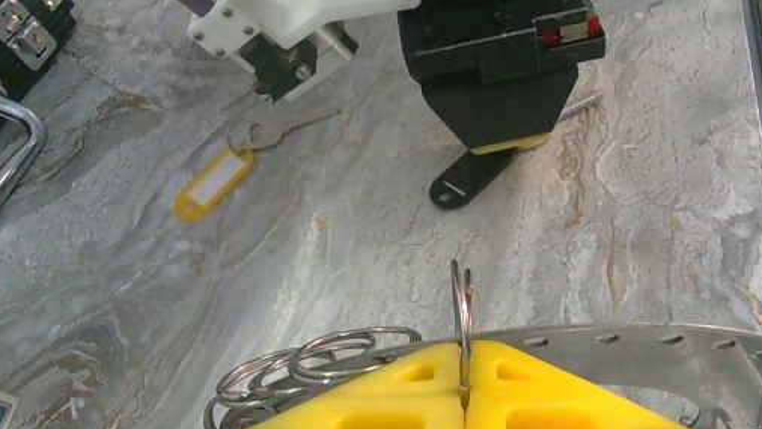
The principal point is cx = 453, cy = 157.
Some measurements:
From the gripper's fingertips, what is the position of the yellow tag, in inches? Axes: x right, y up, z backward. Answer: (-4.9, 0.8, -8.3)
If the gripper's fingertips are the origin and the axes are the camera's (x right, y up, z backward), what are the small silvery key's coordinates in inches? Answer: (-3.7, 2.1, -9.1)
